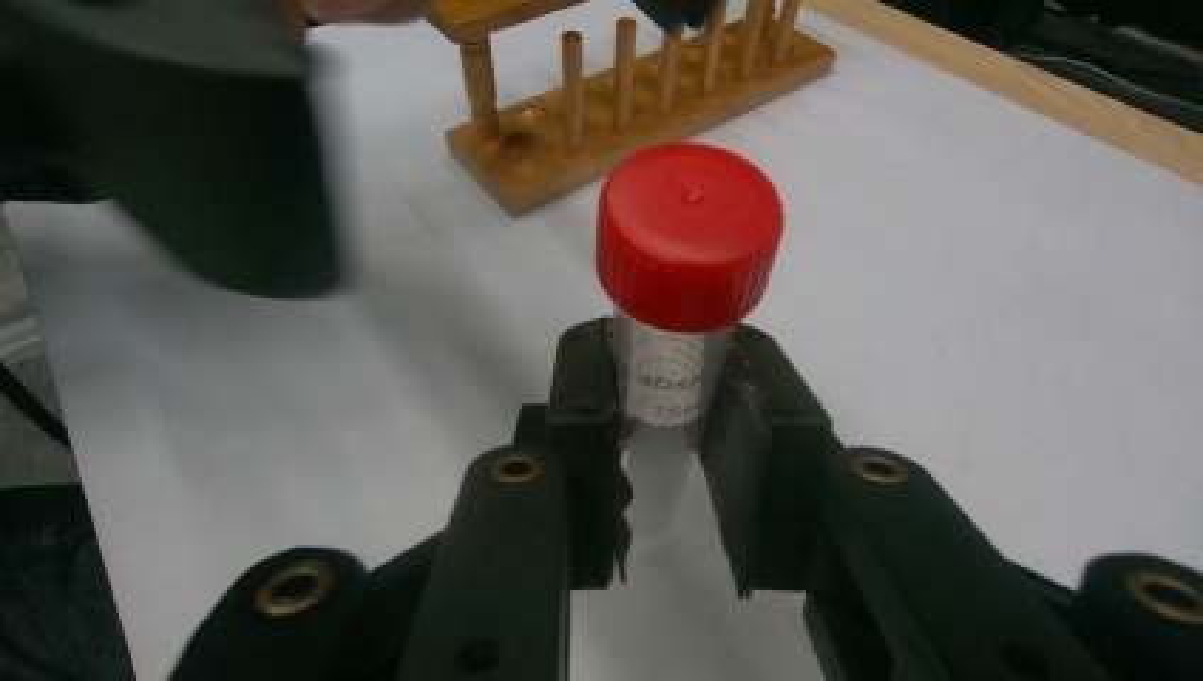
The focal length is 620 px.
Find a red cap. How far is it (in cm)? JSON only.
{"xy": [690, 219], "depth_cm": 5.9}
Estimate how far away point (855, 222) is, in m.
0.307
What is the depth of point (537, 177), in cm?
30.5
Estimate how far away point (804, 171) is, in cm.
33.1
